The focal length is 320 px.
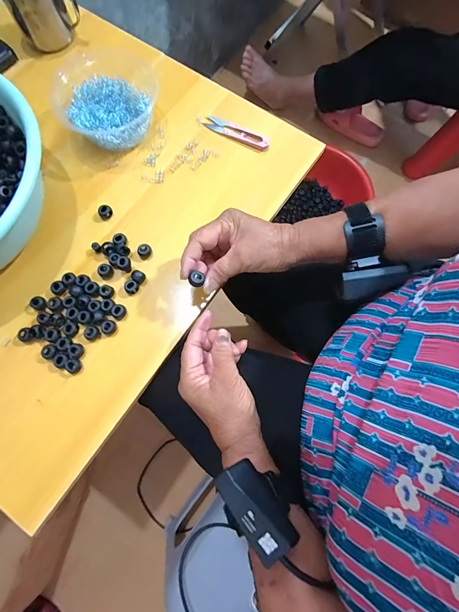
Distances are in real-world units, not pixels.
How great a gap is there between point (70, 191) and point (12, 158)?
0.236ft

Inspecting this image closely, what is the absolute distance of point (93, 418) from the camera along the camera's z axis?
37.4 cm

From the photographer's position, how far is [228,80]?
106.8cm

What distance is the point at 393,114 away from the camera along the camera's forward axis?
1.073m

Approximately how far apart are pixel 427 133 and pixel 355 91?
0.411 meters

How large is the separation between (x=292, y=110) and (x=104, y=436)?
41.95 inches

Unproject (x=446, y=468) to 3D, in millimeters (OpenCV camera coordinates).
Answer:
(116, 87, 170)

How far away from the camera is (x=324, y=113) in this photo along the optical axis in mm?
1005

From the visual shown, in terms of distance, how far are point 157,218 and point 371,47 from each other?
2.560ft

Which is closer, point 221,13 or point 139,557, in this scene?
point 139,557

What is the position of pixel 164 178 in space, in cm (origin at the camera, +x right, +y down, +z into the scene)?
(-9.1, -17.8, 44.1)

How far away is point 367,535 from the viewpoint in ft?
0.611

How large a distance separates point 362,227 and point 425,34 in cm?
76.6

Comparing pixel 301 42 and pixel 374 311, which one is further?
pixel 301 42

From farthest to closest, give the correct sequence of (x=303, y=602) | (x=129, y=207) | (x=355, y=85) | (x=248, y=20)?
(x=248, y=20), (x=355, y=85), (x=129, y=207), (x=303, y=602)

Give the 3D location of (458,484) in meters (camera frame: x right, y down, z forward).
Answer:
(0.117, 0.091, 0.162)

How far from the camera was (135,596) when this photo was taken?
2.648 ft

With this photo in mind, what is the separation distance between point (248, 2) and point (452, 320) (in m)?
1.351

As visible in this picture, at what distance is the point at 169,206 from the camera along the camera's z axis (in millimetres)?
435

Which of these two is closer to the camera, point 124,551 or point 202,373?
point 202,373

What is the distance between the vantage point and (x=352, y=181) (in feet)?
3.050

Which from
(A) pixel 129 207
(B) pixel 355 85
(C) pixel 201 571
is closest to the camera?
(A) pixel 129 207

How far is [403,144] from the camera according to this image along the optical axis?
1.074 meters
